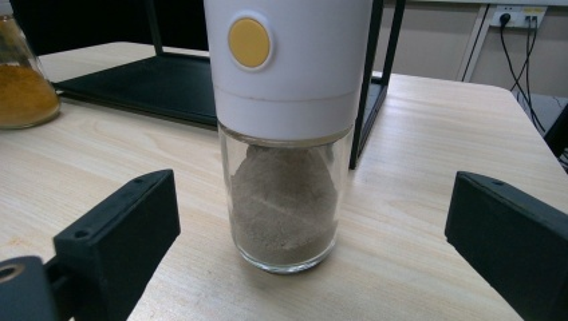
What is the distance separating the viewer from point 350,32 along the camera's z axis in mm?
90

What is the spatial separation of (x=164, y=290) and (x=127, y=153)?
0.482 feet

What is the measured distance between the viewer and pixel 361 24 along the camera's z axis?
3.62 inches

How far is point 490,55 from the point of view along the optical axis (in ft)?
4.085

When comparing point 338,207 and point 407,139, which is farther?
point 407,139

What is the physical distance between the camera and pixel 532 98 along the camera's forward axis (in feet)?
4.084

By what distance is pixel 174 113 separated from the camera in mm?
296

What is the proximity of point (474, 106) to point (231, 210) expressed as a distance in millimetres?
341

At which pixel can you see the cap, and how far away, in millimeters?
(288, 134), 100 millimeters

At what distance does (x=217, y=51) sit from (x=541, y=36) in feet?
5.142

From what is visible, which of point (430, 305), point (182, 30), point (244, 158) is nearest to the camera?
point (244, 158)

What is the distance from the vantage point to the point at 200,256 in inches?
6.17

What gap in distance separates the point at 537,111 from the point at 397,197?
1.474m

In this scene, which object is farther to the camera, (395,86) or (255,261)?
(395,86)

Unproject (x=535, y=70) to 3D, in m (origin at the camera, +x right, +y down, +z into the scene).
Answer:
(1.060, -0.386, 1.213)

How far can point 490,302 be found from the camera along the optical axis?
0.448ft

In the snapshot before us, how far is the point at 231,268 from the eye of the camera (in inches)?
5.93

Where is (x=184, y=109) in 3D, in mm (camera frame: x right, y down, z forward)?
(-102, -55, 301)
